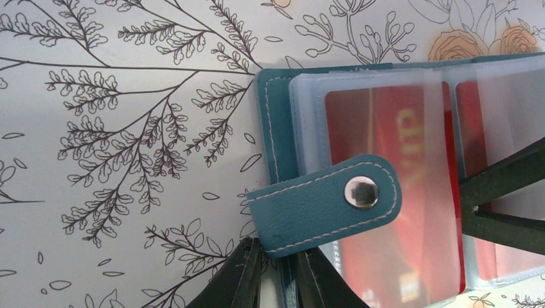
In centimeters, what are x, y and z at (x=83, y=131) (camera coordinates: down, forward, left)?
(-0.6, 8.3, 5.7)

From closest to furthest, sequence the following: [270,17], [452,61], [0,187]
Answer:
[0,187]
[270,17]
[452,61]

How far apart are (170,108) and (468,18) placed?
0.139 meters

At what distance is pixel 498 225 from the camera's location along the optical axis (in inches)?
4.03

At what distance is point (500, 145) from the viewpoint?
0.381 feet

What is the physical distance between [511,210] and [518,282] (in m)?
0.059

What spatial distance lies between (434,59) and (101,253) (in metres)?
0.149

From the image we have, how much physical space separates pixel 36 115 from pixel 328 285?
0.302 feet

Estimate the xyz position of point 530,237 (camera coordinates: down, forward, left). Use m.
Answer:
(0.030, 0.097, -0.090)

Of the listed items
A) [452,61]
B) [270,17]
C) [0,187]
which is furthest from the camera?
[452,61]

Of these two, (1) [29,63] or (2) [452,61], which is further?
(2) [452,61]

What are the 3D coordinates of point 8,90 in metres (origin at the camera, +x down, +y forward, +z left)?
(-0.018, 0.078, 0.075)

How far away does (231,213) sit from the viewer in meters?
0.096

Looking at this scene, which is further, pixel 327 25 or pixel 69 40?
pixel 327 25

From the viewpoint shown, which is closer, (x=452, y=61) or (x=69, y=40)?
(x=69, y=40)

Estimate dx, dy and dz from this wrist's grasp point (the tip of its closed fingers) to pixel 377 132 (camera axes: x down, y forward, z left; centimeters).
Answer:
(-4.2, 0.2, -3.5)

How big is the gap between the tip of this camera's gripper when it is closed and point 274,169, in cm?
2.9

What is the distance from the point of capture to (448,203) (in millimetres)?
107

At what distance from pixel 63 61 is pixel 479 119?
15.0 centimetres

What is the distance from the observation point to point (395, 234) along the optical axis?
102 millimetres

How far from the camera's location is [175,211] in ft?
0.298

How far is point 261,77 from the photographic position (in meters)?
0.097

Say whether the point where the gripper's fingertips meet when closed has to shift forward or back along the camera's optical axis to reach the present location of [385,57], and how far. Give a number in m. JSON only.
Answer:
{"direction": "forward", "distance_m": 0.020}

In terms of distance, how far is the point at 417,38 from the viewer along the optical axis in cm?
12.0

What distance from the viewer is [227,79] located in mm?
96

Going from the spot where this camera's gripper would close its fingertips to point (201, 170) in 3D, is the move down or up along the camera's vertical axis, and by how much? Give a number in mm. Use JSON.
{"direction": "up", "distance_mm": 29}

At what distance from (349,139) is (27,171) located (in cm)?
9.8
